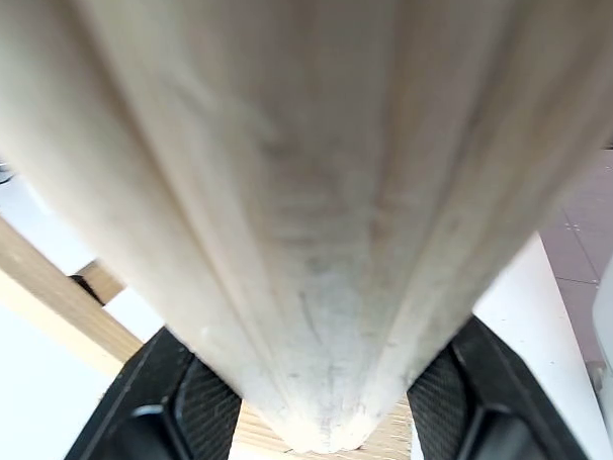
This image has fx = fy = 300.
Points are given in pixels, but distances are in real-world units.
How far is it from point (141,149) over to point (280,231)? Roughly is fine. -> approx. 0.02m
delta depth point (223,427) vs point (141,149)? Roughly is fine. -> approx. 0.03m
Need depth of point (356,159) from the camera. Roughly is fine. -> approx. 0.04m
